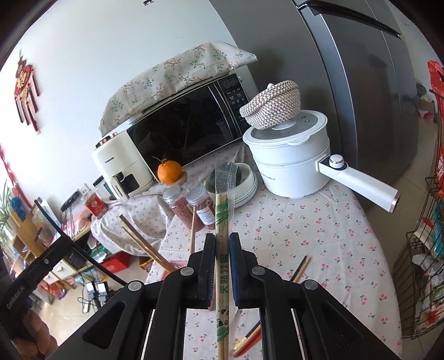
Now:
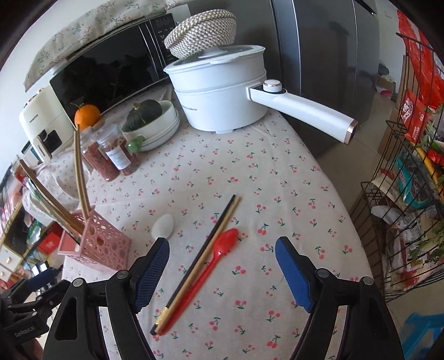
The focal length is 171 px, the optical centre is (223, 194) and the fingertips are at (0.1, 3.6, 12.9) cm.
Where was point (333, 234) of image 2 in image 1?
[374, 285]
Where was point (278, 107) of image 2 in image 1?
[341, 181]
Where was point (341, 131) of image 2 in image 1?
[387, 203]
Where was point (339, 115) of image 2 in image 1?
[386, 189]
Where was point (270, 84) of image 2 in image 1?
[334, 160]
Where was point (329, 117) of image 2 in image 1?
[379, 192]
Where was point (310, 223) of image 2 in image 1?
[359, 278]
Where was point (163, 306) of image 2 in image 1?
[242, 337]
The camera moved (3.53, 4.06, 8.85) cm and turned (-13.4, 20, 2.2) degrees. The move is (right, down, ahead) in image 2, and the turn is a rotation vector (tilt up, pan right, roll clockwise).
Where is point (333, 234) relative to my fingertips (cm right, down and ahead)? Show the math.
Same point in image 1: (374, 285)
Lens distortion: too large to triangulate
Estimated depth ~ 19.5 cm
Right of the camera ~ 15.1 cm
Down from the camera ~ 5.4 cm
Offset = (right, down, depth) - fingertips = (15.1, 5.4, 19.5) - (0.1, 3.6, 12.9) = (15.0, 1.8, 6.6) cm
Between the fingers? no
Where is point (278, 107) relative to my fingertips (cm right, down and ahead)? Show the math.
Same point in image 1: (341, 181)
Lens distortion: too large to triangulate
Estimated depth ~ 25.9 cm
Right of the camera ~ 9.5 cm
Down from the camera ~ -15.2 cm
Offset = (right, down, depth) - fingertips = (9.5, -15.2, 25.9) - (0.1, 3.6, 12.9) = (9.4, -18.8, 13.0) cm
Between the fingers? no
